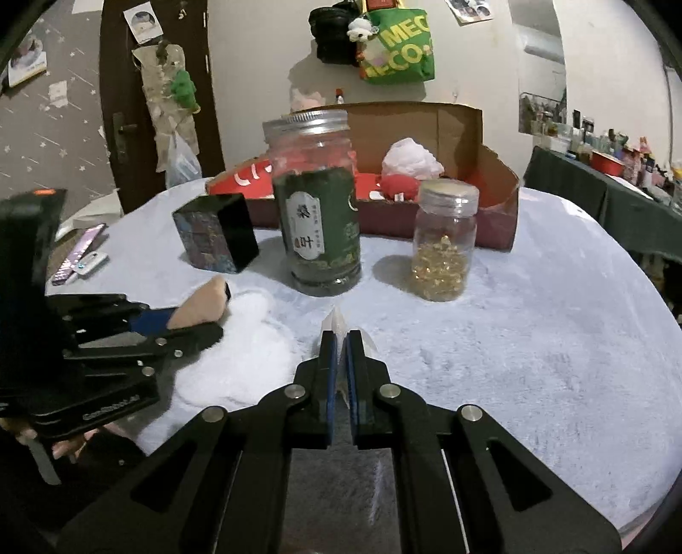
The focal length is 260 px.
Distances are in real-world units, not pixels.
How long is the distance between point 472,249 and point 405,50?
1.09 metres

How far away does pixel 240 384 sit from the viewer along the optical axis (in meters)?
0.13

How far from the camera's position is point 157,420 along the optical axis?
107mm

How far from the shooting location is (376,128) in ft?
1.39

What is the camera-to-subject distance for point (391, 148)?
1.293 feet

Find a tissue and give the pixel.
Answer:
(335, 325)

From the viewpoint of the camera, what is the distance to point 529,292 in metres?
0.17

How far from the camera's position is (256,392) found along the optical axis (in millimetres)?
128

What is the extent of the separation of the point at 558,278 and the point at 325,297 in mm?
211

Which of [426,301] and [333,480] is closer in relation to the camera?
[333,480]

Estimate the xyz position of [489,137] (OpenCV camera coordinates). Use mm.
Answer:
(741, -664, 1016)

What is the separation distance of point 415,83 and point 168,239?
1253 mm

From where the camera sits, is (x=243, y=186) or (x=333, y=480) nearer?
(x=333, y=480)

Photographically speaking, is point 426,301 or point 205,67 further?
point 205,67

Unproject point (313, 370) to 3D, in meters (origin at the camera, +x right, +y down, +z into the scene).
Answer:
(-0.009, 0.035, 0.090)

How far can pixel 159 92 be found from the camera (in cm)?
87.7

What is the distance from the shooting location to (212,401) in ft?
0.40

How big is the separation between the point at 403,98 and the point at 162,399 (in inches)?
54.32
